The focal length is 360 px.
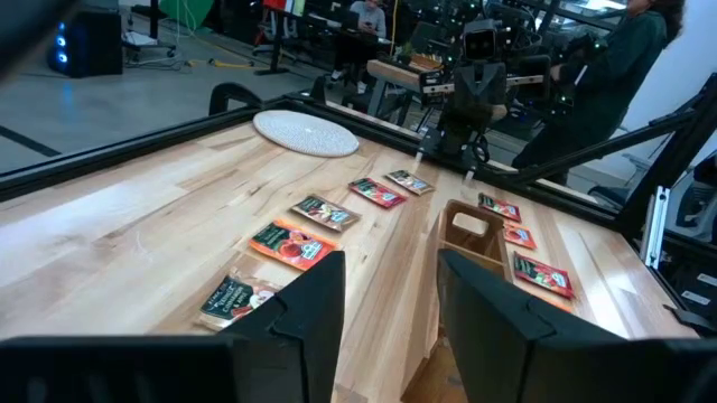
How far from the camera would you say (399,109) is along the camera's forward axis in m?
3.103

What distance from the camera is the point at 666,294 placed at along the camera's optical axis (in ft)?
1.705

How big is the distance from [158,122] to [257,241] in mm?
2479

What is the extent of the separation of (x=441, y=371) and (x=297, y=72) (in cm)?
469.4

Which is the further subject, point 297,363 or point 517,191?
point 517,191

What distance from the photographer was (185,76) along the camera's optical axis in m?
3.464

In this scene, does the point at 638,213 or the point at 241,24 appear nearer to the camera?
the point at 638,213

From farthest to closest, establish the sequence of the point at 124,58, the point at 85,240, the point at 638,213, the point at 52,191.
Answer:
the point at 124,58, the point at 638,213, the point at 52,191, the point at 85,240

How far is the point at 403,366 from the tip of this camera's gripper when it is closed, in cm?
20.9

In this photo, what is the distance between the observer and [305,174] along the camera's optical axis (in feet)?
1.758

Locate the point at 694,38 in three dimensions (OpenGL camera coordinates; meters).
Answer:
(2.749, 1.374, -2.969)

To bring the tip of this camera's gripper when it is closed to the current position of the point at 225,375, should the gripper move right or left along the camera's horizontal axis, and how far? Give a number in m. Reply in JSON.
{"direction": "left", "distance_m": 0.023}

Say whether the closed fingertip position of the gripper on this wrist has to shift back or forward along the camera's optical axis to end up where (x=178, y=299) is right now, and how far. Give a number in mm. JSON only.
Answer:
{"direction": "forward", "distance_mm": 171}

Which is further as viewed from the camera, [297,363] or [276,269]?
[276,269]

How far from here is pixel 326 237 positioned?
40.9 centimetres

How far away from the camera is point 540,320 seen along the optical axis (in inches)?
2.51

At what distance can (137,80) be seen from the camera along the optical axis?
9.888ft

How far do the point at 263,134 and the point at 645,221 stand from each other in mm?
696

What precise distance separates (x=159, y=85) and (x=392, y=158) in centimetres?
308.9

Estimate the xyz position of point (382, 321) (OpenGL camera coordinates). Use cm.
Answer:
(1.9, -10.4, -32.2)

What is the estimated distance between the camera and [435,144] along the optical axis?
2.466 feet

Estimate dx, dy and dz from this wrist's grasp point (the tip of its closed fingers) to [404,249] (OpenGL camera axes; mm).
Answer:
(43, -34, -327)

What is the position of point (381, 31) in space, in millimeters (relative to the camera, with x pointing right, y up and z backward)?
(225, 1882, -3927)

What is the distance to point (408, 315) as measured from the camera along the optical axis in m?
0.339

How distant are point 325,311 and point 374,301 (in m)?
0.277

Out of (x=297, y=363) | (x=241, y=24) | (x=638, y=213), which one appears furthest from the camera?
(x=241, y=24)
